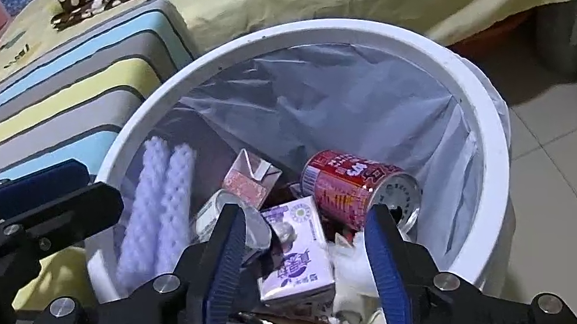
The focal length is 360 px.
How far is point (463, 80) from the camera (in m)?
0.18
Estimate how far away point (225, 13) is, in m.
0.53
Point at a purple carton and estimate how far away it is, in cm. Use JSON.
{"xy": [299, 256], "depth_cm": 22.4}
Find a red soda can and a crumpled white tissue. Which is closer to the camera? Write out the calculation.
Red soda can: at (357, 186), depth ~ 22.3 cm
Crumpled white tissue: at (357, 267), depth ~ 19.4 cm
Comparison: 19.4 < 22.3
Answer: crumpled white tissue
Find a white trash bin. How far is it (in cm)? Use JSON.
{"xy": [485, 113], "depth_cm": 15.9}
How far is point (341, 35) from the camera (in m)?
0.25
